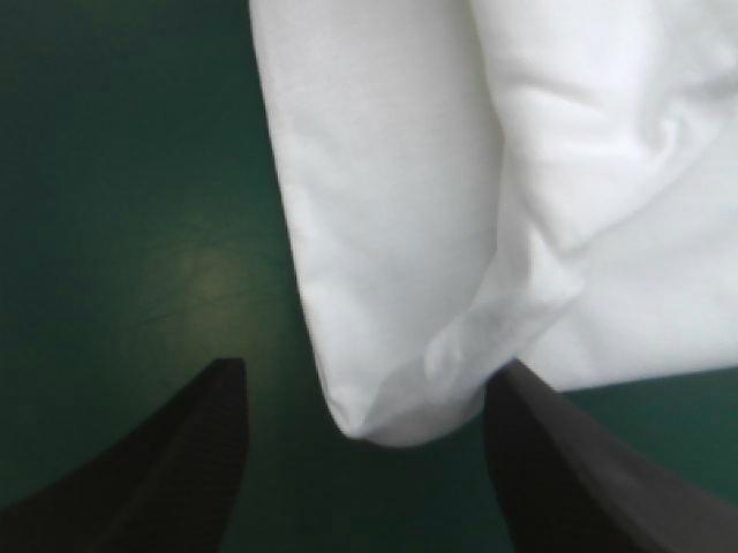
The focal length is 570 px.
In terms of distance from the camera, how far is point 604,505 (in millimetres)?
68

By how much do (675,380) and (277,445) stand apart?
0.346 ft

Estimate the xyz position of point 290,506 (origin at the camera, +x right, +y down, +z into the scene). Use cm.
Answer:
(-2.1, 7.2, 16.0)

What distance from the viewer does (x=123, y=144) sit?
15.2 cm

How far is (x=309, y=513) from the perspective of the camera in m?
0.159

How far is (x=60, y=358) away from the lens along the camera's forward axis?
16.4 cm

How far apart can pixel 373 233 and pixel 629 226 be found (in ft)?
0.206

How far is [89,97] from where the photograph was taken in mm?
151

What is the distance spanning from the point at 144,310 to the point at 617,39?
139mm

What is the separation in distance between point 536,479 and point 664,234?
7.9cm

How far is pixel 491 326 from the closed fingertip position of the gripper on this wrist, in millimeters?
35

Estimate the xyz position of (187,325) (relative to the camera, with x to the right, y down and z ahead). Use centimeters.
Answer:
(-4.9, 2.1, 15.8)

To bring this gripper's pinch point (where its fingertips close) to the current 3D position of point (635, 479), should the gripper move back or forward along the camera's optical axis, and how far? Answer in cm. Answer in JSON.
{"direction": "back", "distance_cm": 4.6}

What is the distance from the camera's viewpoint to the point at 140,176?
153mm

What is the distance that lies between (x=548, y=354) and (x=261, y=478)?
0.281 ft

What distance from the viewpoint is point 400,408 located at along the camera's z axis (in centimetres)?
14.1

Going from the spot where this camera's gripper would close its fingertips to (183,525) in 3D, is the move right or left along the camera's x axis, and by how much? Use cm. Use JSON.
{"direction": "left", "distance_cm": 2.8}

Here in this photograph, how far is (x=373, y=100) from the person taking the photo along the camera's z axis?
144 millimetres

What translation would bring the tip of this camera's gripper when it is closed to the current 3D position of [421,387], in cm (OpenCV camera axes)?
(1.2, 0.2, 1.9)

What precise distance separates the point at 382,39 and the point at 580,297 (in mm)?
80

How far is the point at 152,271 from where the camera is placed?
0.157m

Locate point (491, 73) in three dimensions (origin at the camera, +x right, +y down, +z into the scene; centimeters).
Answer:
(3.0, -4.2, 13.7)
